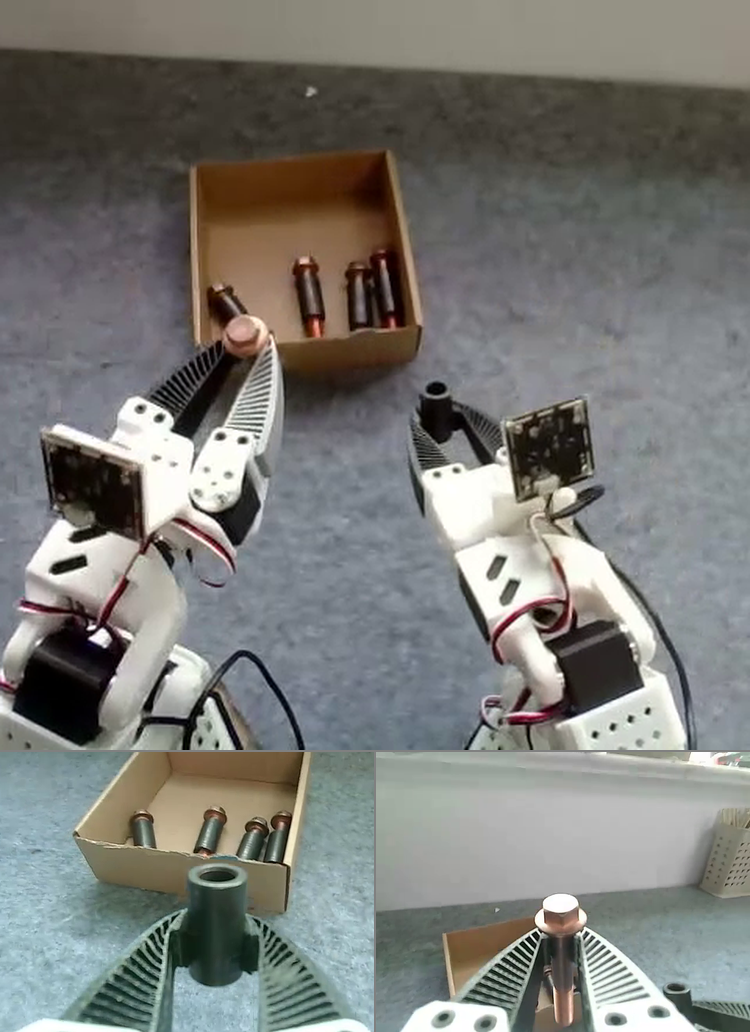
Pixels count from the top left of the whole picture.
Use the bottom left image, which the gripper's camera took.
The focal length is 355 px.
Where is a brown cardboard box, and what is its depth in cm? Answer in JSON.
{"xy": [172, 870], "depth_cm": 24.6}
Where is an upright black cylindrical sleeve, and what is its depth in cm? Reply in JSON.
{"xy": [217, 909], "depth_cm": 10.2}
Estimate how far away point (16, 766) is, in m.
0.413
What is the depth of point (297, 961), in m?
0.097
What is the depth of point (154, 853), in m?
0.237
